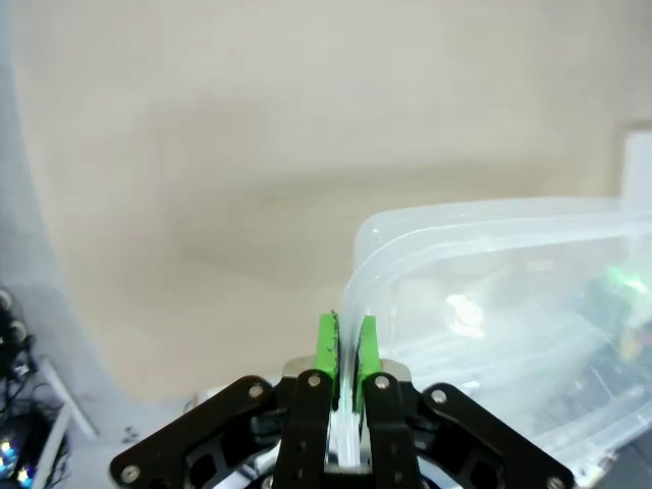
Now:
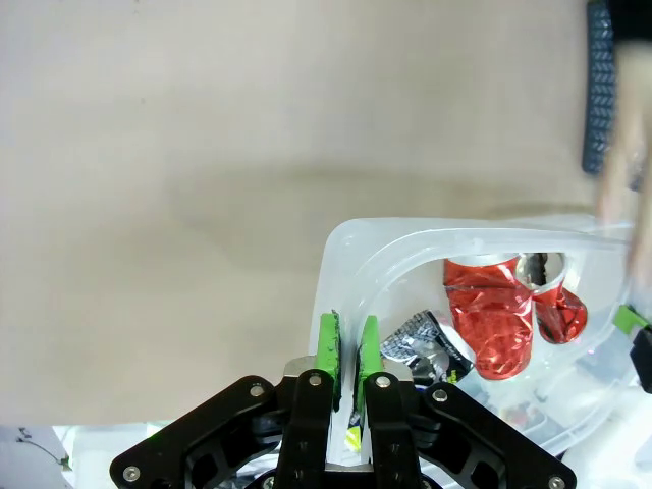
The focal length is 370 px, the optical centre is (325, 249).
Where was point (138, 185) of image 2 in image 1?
[378, 85]
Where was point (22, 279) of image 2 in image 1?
[240, 199]
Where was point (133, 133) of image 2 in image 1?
[370, 36]
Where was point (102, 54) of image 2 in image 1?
out of view
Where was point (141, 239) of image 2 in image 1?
[383, 139]
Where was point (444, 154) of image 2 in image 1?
[597, 64]
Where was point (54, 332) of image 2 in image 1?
[276, 257]
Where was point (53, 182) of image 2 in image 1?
[284, 85]
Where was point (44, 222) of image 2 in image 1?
[273, 129]
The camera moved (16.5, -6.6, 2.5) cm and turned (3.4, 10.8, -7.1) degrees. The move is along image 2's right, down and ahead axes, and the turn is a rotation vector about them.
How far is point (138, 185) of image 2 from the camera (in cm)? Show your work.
Same point in image 1: (378, 85)
Lens distortion: too large to triangulate
Depth by eye ≈ 28.3 cm
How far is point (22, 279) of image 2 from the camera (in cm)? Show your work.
Same point in image 1: (240, 199)
Lens distortion: too large to triangulate
Depth by eye ≈ 26.7 cm
